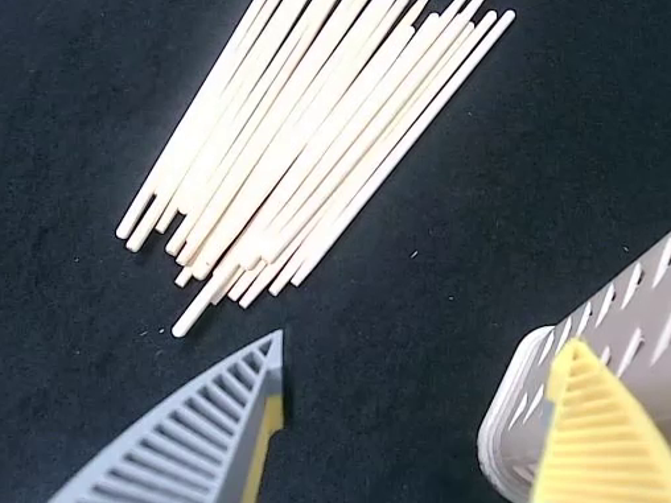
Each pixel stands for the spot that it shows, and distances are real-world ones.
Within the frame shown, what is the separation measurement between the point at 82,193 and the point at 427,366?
0.580 ft

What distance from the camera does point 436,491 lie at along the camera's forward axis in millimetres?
241

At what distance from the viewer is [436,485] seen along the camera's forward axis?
0.242 m

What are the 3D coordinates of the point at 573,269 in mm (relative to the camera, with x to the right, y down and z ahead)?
(106, 8, 271)

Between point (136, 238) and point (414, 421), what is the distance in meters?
0.147

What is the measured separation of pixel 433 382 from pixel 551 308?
0.062m

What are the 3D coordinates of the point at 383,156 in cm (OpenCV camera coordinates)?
(2.3, -4.5, 28.4)

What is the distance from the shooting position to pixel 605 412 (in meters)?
0.107

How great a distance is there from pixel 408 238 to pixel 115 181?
141mm

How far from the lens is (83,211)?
0.911 ft

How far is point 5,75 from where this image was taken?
11.53 inches

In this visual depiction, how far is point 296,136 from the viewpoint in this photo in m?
0.284

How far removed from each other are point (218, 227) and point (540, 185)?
150 mm

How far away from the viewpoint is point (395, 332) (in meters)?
0.259

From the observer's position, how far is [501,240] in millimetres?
273

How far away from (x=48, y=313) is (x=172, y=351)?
59mm

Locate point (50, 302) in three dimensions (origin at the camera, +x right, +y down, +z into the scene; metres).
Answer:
(-0.126, 0.023, 0.264)

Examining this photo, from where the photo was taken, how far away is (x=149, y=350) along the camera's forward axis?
0.257 metres
